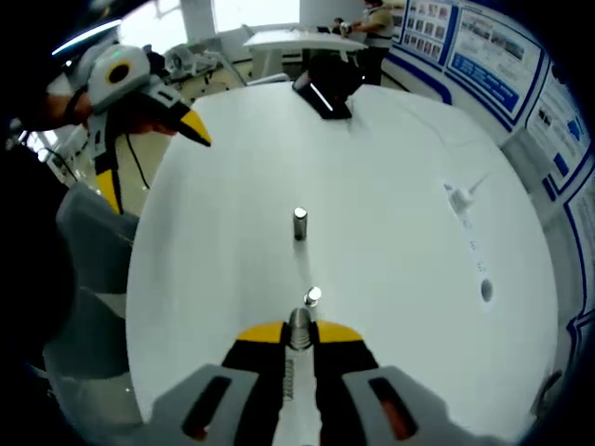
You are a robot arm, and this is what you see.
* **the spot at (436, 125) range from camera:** 17 inches.
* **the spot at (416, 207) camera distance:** 11 inches.
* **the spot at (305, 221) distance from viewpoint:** 8 inches.
